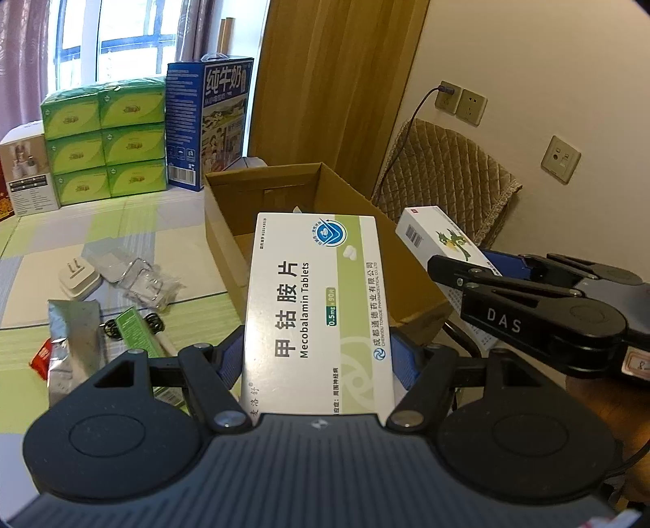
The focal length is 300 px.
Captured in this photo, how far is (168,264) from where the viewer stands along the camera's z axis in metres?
0.45

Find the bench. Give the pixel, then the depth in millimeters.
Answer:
(174, 239), 492 millimeters

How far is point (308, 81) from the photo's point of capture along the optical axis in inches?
28.14

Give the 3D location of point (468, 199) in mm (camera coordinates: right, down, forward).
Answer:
(384, -155, 706)

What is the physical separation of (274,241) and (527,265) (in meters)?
0.17

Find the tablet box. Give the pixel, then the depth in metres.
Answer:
(317, 312), 0.143 metres

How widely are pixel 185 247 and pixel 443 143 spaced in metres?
0.70

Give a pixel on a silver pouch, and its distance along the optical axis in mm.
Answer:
(76, 345), 255 mm

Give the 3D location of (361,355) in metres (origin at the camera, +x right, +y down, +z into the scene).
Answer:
(0.019, 0.044, 0.133)

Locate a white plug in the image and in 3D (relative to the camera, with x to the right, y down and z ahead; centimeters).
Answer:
(78, 279), at (-35.6, 2.9, 34.3)

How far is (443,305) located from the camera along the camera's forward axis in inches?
11.96

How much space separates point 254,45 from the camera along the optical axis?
0.63 m

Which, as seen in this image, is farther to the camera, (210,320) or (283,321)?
(210,320)

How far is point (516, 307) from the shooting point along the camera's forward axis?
0.11 metres

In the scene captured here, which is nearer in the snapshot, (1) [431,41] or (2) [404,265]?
(2) [404,265]

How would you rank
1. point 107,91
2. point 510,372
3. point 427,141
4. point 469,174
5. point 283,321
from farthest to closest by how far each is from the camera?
point 427,141, point 469,174, point 107,91, point 283,321, point 510,372

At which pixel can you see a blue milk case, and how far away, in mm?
(207,122), 543 mm

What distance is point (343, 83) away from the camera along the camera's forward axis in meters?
0.77

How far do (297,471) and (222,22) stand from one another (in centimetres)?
118.5

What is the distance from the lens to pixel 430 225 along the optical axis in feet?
0.73

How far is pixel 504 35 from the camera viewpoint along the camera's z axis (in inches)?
20.26

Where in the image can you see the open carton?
(228, 210)

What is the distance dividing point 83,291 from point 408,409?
46.5 centimetres
